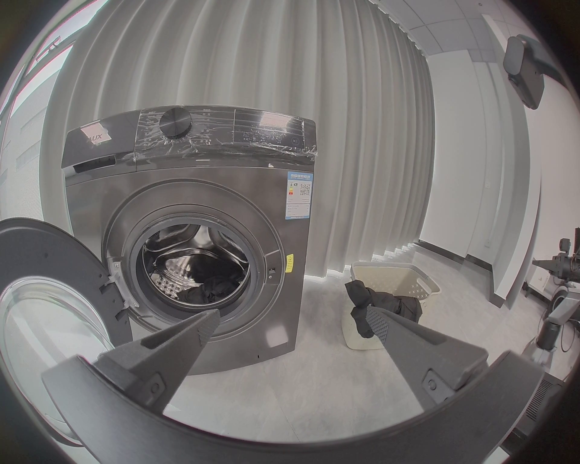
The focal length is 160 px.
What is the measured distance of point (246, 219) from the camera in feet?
1.091

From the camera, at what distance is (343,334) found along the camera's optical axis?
65.9 centimetres

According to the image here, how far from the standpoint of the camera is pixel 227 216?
1.034ft

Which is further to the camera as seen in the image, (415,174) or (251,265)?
(415,174)

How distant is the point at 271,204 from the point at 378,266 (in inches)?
24.88

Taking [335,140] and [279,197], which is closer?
[279,197]

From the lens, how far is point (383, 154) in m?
1.036

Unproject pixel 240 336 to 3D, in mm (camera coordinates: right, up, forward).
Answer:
(-152, -329, 426)

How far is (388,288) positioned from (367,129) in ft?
3.343

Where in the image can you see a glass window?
(55, 314)

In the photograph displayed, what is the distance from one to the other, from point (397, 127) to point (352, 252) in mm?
1171

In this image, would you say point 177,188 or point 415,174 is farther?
point 415,174

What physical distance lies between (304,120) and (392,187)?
4.214 ft

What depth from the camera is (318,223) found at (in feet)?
3.295

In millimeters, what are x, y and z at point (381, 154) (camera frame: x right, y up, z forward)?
(711, 597, 1027)

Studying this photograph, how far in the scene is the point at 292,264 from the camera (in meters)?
0.415

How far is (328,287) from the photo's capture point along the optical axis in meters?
1.043

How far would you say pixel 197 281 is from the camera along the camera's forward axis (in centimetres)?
59.7
